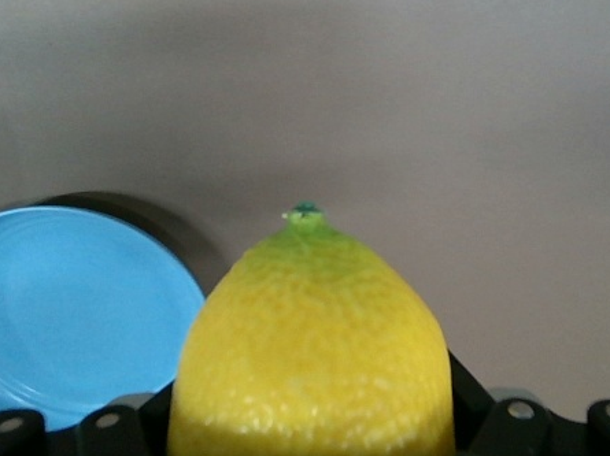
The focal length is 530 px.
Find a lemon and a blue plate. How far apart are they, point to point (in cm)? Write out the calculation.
Lemon: at (314, 375), depth ~ 9.2 cm
Blue plate: at (61, 311), depth ~ 37.4 cm
Offset in the image plane ~ 22.1 cm
Depth offset = 37.4 - 9.2 = 28.2 cm
Straight-line distance = sqrt(offset in the image plane**2 + depth offset**2) = sqrt(22.1**2 + 28.2**2) = 35.8 cm
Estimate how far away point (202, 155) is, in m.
0.352
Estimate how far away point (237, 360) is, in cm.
9.8
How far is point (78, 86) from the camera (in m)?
0.335
